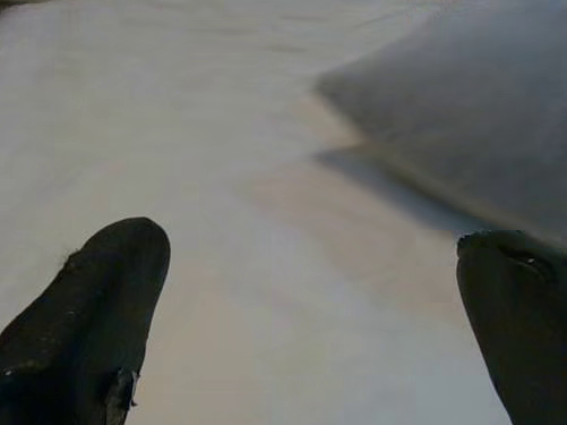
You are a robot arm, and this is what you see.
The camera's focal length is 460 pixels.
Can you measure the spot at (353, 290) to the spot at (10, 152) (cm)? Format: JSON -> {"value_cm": 41.5}
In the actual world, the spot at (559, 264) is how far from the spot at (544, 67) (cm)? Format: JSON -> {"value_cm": 26.4}
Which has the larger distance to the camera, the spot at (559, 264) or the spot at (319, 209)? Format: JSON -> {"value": "spot at (319, 209)"}
